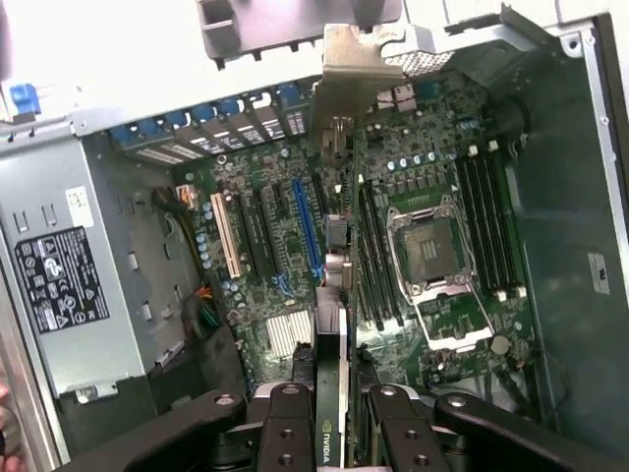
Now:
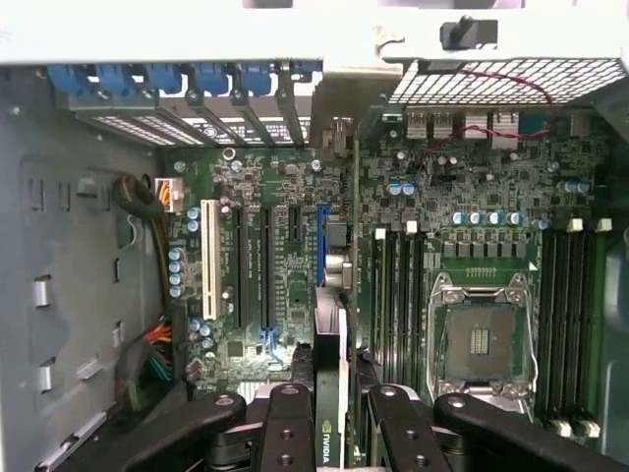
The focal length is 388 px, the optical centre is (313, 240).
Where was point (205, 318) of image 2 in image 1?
[232, 277]
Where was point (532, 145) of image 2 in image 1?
[432, 102]
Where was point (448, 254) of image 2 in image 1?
[392, 192]
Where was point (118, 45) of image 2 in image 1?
[153, 106]
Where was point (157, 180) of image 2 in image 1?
[178, 188]
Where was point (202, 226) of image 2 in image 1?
[215, 214]
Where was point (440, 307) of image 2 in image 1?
[395, 231]
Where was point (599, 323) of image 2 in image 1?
[510, 215]
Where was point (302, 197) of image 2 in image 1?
[279, 177]
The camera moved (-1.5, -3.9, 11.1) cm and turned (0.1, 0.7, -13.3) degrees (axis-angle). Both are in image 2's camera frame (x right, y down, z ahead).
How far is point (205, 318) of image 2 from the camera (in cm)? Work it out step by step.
In image 1: (232, 277)
Lens distortion: small
Corrected for the turn = (232, 277) rotated by (-0.1, -0.7, 13.3) degrees = (221, 258)
Disparity in y = 258 - 318 = -60 px
Pixels from centre = 258 - 240 = 18 px
Depth = (focal length · move down - pixels from centre · move ahead) / disparity = (388 · (-3.9) - 18 · 11.1) / (-60) = (-1513.2 - 199.8) / (-60) = -1713 / (-60) = 28.6 cm
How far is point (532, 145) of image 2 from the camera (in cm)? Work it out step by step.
In image 1: (432, 102)
Lens distortion: small
Corrected for the turn = (432, 102) rotated by (-0.1, -0.7, 13.3) degrees = (455, 134)
Disparity in x = 455 - 532 = -77 px
Pixels from centre = 455 - 313 = 142 px
Depth = (focal length · move right - pixels from centre · move ahead) / disparity = (388 · (-1.5) - 142 · 11.1) / (-77) = (-582 - 1576.2) / (-77) = -2158.2 / (-77) = 28.0 cm
